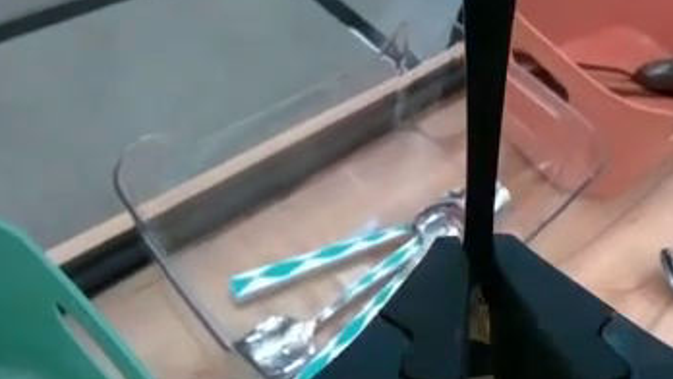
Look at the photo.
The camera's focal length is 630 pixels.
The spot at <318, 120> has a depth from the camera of 48.5 centimetres.
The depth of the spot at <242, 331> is 38.7 centimetres.
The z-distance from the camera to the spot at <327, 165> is 47.5 centimetres.
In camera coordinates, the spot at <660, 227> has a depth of 46.9 centimetres.
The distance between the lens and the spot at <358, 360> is 6.5 centimetres.
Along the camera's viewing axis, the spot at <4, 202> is 141.1 centimetres out.
